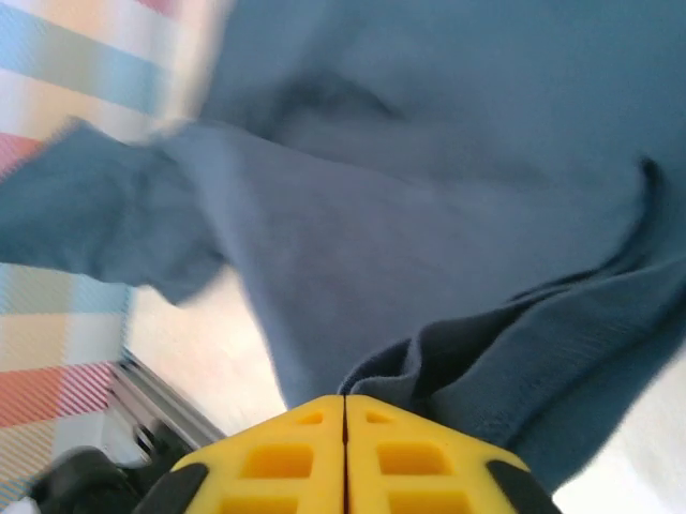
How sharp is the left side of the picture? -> Quite blurry
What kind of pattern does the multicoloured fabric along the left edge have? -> It has a checked pattern of red, blue, cream and white blocks.
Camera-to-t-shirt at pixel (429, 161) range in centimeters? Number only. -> 29.3
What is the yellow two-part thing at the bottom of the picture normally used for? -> It is a gripper, used for grasping and holding objects.
